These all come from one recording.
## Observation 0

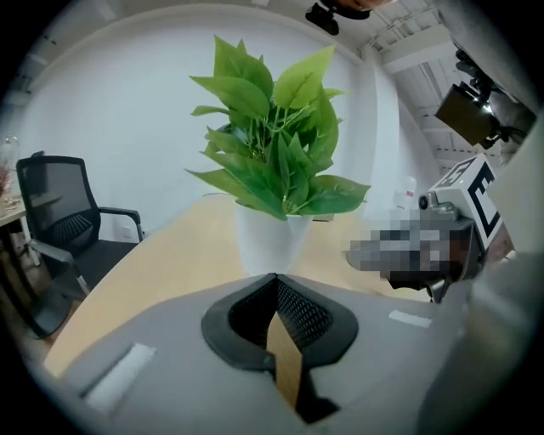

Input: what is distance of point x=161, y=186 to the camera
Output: 0.731 m
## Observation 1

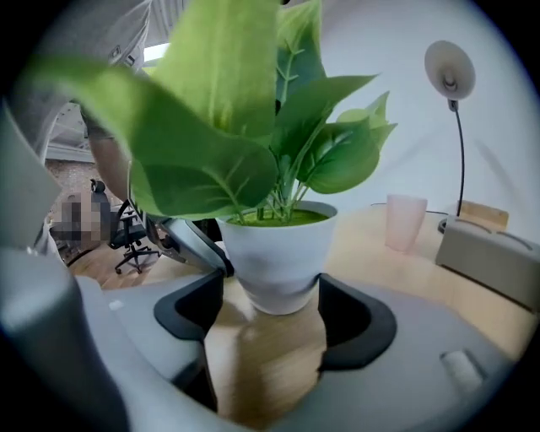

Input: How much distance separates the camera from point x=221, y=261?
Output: 0.101 m
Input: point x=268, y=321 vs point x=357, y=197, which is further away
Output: Point x=357, y=197
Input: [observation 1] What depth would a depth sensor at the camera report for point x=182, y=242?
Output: 0.104 m
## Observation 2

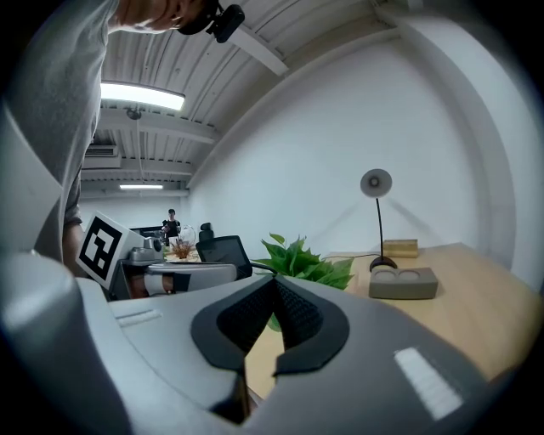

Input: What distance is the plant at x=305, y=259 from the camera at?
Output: 0.250 m
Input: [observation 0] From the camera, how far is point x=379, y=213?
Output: 1.106 m
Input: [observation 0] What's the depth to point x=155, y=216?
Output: 0.763 m
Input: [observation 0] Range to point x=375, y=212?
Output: 1.084 m
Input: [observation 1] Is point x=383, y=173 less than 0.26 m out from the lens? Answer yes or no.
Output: No
